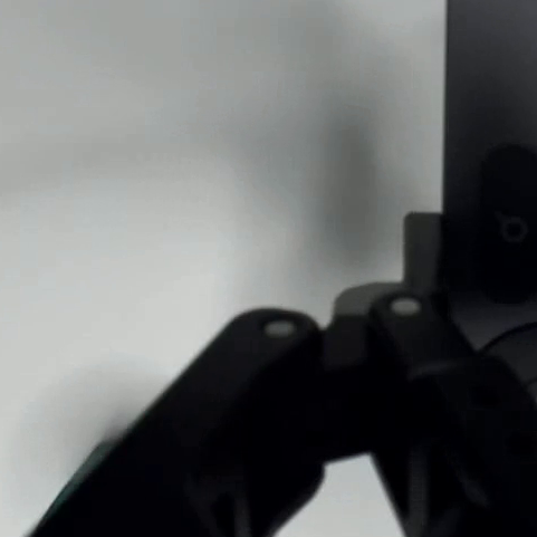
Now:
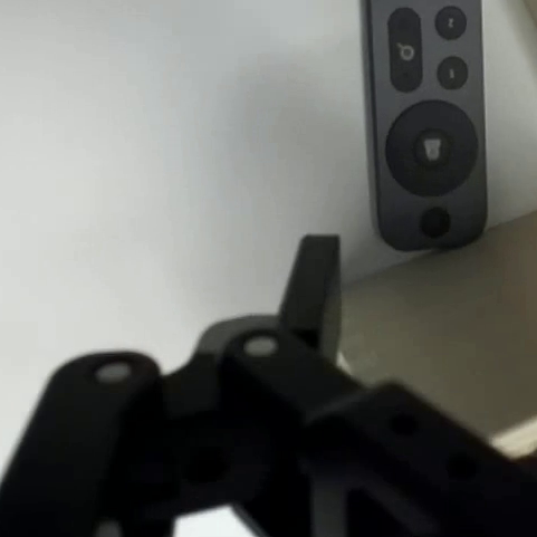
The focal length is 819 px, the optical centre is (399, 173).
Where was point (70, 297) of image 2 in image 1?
hidden
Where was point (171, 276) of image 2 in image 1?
hidden
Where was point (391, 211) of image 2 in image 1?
out of view
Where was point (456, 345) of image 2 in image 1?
out of view
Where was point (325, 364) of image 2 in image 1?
on the gripper
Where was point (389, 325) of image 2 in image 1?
out of view
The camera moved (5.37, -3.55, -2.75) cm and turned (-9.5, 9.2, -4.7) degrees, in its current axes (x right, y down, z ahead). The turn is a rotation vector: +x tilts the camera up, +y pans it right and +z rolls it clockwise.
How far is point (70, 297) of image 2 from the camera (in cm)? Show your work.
In image 1: hidden, so can't triangulate
Depth ≈ 30.4 cm
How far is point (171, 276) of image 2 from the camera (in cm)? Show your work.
In image 1: hidden, so can't triangulate
Depth ≈ 31.3 cm
